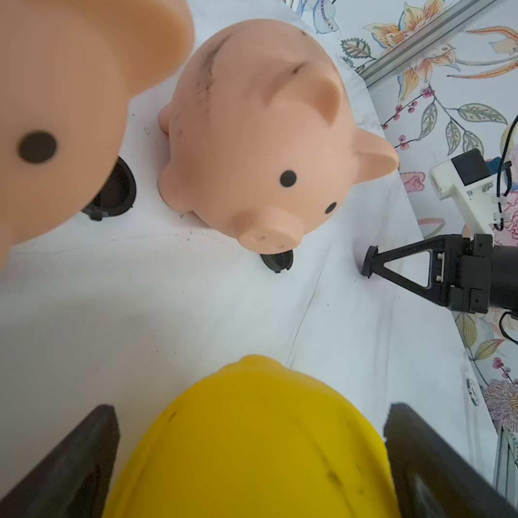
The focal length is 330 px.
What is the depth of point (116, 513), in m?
0.086
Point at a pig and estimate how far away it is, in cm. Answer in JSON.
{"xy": [271, 151], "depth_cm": 13.9}
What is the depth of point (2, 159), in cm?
6.1
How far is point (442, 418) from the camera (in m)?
0.408
